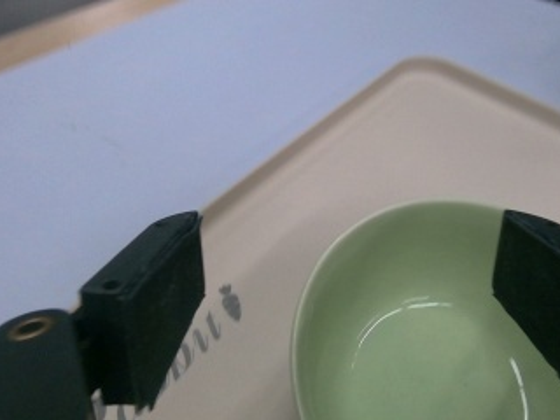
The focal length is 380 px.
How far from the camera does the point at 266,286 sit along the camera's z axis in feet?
0.638

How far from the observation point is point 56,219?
225mm

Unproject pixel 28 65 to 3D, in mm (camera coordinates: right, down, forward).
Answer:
(-198, -114, 314)

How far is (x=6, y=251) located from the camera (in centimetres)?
21.3

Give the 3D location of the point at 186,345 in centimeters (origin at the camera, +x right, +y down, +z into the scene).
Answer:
(-4.3, 6.2, 17.8)

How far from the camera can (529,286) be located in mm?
81

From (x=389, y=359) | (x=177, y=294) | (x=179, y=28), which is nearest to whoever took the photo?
(x=177, y=294)

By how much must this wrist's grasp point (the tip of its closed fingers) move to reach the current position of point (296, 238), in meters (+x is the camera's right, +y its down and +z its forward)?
(-0.009, 0.008, 0.098)

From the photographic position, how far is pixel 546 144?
0.828ft

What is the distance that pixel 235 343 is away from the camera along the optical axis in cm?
17.7

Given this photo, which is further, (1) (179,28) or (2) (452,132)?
(1) (179,28)

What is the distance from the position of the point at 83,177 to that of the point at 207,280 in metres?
0.112

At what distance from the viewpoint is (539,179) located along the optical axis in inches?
9.21

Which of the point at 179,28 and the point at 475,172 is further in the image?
the point at 179,28

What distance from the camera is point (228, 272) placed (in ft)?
0.653

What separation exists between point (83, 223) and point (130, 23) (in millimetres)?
221

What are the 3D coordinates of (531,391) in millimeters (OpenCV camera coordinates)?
(107, 77, 153)

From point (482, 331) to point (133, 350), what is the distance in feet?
0.518

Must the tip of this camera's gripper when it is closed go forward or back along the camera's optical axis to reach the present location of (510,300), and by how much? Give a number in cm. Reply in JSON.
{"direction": "back", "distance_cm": 2.4}

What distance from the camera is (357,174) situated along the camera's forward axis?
0.239m

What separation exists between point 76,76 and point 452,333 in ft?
1.044

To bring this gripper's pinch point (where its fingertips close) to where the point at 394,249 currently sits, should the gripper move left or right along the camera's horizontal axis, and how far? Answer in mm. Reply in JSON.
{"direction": "right", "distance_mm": 29}

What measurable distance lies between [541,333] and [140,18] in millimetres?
393

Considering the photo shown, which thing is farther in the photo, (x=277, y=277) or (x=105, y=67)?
(x=105, y=67)

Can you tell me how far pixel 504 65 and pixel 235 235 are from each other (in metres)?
0.277

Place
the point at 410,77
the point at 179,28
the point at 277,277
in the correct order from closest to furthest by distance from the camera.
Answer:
the point at 277,277
the point at 410,77
the point at 179,28

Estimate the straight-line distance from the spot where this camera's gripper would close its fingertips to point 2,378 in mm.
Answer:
82
